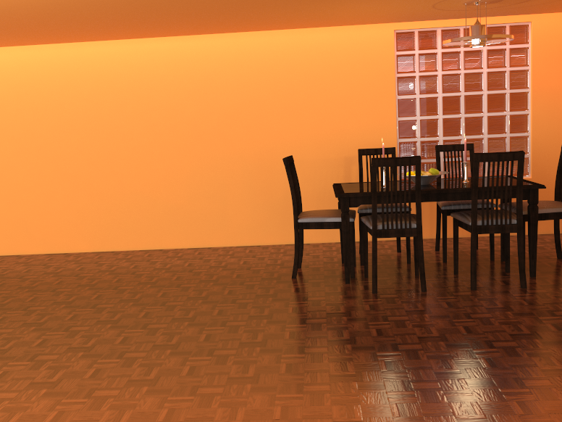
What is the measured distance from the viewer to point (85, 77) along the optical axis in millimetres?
5357

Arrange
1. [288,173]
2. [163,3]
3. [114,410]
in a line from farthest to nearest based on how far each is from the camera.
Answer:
[288,173]
[163,3]
[114,410]

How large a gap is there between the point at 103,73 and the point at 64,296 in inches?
83.0

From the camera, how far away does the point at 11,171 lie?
5.50 m

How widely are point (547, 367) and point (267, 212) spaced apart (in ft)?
10.3

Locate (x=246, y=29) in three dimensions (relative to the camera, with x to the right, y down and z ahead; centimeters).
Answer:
(-25, -133, 469)

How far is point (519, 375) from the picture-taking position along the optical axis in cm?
253

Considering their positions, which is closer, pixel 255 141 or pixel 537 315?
pixel 537 315

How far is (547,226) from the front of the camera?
5.33m

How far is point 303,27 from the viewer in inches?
187

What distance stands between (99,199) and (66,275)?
0.99 meters

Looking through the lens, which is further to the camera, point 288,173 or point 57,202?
point 57,202

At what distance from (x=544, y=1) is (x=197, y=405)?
3402 mm

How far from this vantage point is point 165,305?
377cm

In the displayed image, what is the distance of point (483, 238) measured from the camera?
207 inches

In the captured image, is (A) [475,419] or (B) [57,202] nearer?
(A) [475,419]

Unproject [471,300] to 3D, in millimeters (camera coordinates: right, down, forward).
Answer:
(1056, 495, 3564)

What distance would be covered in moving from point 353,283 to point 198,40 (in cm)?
248

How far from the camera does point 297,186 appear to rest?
175 inches

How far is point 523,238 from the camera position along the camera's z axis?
4086mm

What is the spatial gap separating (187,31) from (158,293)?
75.3 inches

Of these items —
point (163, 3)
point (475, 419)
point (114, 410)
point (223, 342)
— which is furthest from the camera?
point (163, 3)

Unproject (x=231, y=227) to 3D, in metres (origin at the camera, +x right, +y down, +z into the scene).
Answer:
(-0.42, 0.14, 5.47)
